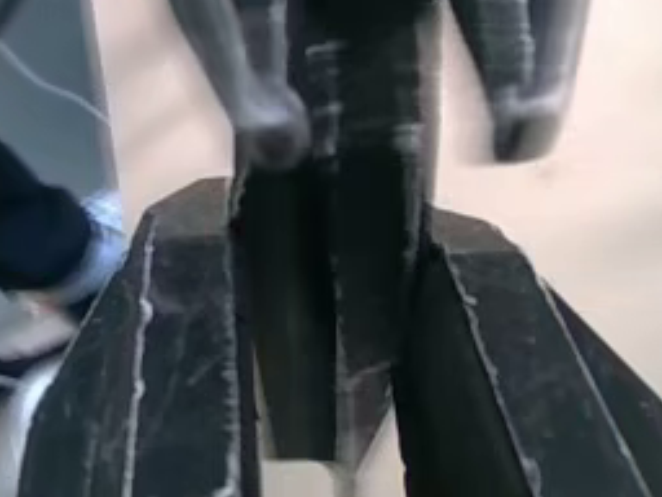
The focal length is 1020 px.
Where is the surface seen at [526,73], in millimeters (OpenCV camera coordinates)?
(12, -11, 66)

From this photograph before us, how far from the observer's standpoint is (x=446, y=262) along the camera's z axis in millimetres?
81

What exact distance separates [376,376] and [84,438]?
30 mm

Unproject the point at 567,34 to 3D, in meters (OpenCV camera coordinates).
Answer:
(0.015, -0.014, 0.067)

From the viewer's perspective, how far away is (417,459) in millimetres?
84

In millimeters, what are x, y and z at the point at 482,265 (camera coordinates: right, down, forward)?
(12, 1, 81)

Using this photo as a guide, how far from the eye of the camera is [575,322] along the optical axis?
7.6 centimetres

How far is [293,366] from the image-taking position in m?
0.088

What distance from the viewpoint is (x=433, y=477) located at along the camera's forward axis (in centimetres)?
8.0

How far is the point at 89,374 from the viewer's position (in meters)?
0.067

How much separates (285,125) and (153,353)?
0.68 inches

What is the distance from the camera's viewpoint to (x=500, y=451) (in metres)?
0.067

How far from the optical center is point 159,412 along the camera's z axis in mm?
64

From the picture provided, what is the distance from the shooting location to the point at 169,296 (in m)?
0.073
